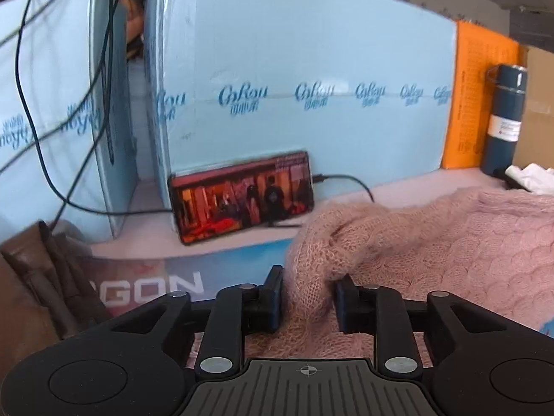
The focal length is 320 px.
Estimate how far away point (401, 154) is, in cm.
46.5
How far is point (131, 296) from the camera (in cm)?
22.0
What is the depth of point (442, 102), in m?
0.482
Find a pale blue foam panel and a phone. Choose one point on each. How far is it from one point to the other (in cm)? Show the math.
Pale blue foam panel: pixel (308, 44), depth ≈ 31.7 cm
Phone: pixel (241, 196), depth ≈ 32.2 cm
Gap in the image plane ≈ 18.0 cm
Depth gap = 32.2 - 31.7 = 0.5 cm
Total distance = sqrt(gap in the image plane^2 + depth gap^2) = sqrt(18.0^2 + 0.5^2) = 18.0 cm
